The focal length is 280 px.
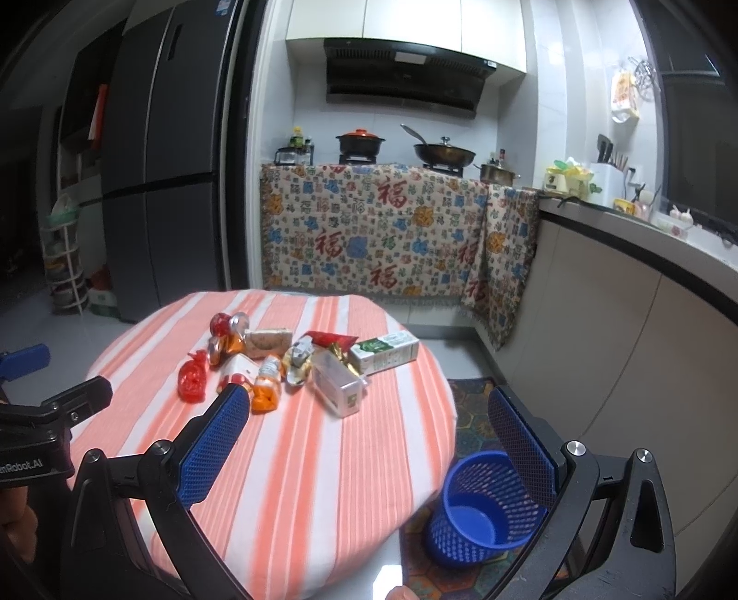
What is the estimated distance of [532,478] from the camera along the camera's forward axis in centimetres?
6.8

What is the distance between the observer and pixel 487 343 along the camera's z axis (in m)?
1.214

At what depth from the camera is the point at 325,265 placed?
1227 millimetres

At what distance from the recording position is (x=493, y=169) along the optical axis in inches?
42.81

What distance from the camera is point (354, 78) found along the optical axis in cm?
124.4

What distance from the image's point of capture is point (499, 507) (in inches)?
21.62

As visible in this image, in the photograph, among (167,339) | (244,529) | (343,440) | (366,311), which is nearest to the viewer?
(244,529)

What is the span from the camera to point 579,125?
901 millimetres

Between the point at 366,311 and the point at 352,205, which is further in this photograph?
the point at 352,205

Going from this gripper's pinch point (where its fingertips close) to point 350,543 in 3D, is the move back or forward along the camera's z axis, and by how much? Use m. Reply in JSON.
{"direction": "forward", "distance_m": 0.083}

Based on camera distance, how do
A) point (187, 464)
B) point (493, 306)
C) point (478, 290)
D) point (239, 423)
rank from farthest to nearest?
point (478, 290) > point (493, 306) > point (239, 423) > point (187, 464)

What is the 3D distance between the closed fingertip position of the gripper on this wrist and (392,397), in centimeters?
30.8

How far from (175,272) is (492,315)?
1518 millimetres

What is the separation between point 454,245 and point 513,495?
0.989 meters

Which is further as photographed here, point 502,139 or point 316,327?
point 502,139

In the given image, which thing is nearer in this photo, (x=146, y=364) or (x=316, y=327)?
(x=146, y=364)

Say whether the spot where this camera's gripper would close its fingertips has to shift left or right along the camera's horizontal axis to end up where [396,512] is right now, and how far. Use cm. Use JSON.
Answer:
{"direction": "right", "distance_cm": 3.2}

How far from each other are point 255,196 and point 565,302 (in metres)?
1.202

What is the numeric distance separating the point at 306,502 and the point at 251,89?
4.305 ft

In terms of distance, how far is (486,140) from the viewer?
149.9 centimetres

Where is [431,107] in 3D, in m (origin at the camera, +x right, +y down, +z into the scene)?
(0.407, -1.228, 1.421)

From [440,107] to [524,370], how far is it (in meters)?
1.564

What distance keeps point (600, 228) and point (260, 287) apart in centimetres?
131.1

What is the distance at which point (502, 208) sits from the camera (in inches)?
40.39

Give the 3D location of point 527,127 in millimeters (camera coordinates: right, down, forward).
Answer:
(852, -937, 1104)

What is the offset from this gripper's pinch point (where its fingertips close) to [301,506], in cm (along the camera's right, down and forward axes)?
(-7.1, 18.0, 11.6)

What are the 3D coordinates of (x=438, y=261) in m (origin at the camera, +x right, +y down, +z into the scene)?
(0.317, -0.195, 1.215)
